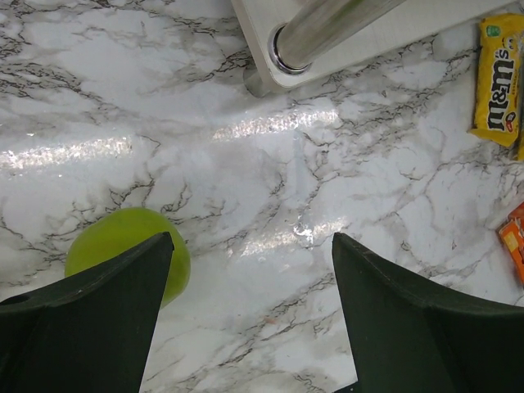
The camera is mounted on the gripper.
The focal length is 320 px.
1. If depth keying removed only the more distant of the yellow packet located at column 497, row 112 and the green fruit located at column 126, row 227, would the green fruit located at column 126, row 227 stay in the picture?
Yes
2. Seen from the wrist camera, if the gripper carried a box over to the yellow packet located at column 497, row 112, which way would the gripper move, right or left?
Right
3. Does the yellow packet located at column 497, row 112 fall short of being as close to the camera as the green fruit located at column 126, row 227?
Yes
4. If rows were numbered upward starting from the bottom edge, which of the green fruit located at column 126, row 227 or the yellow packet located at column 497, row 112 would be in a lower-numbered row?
The green fruit
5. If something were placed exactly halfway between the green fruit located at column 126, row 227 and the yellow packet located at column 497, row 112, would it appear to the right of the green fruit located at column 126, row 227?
Yes
